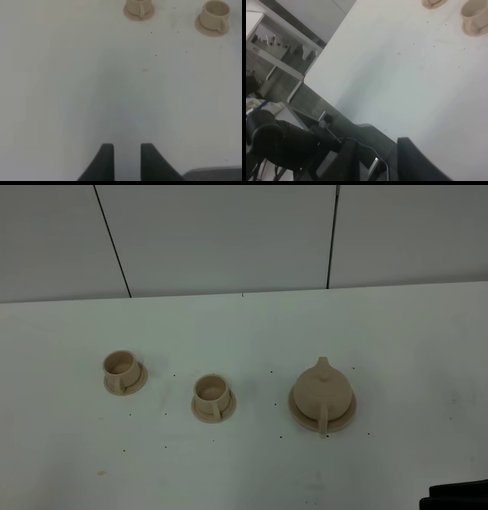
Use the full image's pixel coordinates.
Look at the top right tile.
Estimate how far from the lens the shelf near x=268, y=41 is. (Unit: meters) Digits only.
3.502
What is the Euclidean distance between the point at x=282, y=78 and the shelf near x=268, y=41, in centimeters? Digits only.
77.6
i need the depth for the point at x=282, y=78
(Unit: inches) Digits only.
123.0
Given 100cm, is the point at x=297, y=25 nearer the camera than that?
no
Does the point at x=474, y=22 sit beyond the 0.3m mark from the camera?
yes
